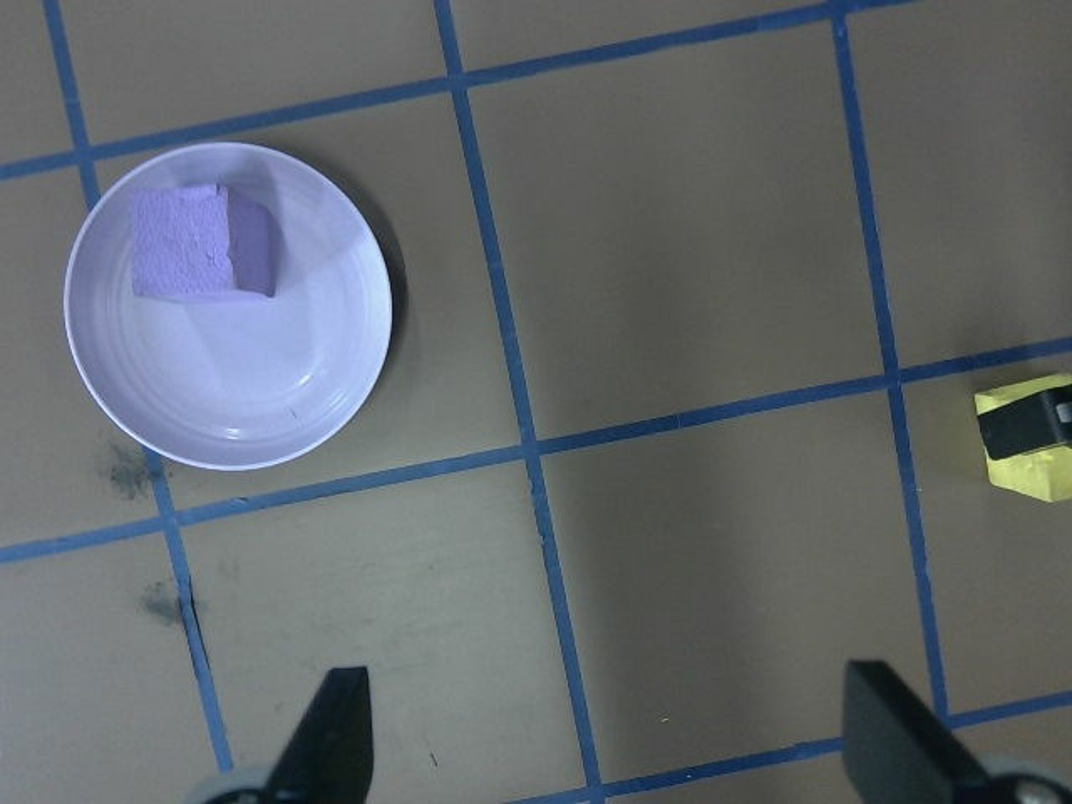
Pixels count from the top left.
Prompt: Can you tell how far the lavender plate is from the camera? A rough figure will do.
Response: About 0.50m from the camera.

Prompt: Can you tell how far the purple block is from the camera? A rough figure will do.
Response: About 0.43m from the camera.

Prompt: Teleop here, how wide is the lavender plate so I can set the jaws? A rough figure will do.
Response: That'd be about 0.20m.

